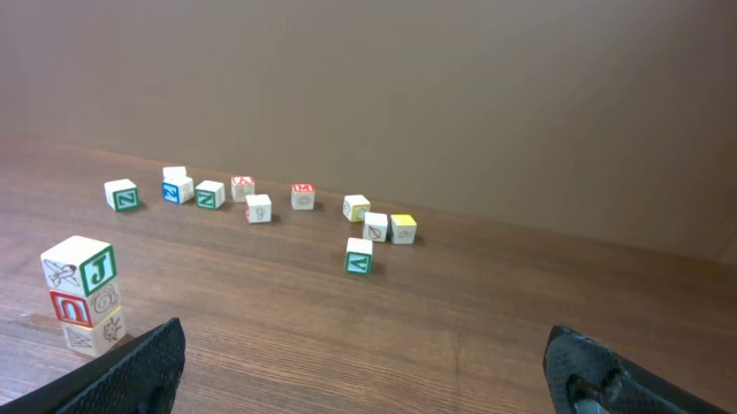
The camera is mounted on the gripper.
Estimate depth: the spot at pixel (586,122).
About 55.0 cm.
Looking at this photo, what's the depth of the spot at pixel (249,54)?
About 57.5 cm.
Camera-to-spot at pixel (676,178) range?
About 56.6 cm.
Quick one: the spot at pixel (630,327) or the spot at pixel (675,56), which is farther out from the camera?
The spot at pixel (675,56).
What is the Euclidean distance between the spot at pixel (586,122) and the spot at pixel (641,340)?
About 31.0 cm.
What's the range from the camera to the spot at pixel (371,70)?
About 56.1 cm.
